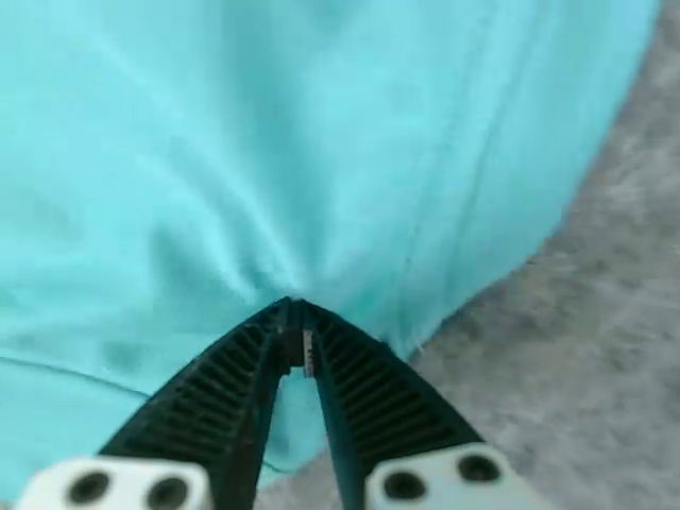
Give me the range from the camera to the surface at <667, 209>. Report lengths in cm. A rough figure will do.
10
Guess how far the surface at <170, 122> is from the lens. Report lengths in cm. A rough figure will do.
10
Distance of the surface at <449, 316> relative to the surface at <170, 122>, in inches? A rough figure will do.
3
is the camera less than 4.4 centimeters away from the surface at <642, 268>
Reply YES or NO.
NO
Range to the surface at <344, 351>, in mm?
106
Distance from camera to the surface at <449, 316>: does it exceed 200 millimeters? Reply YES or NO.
NO
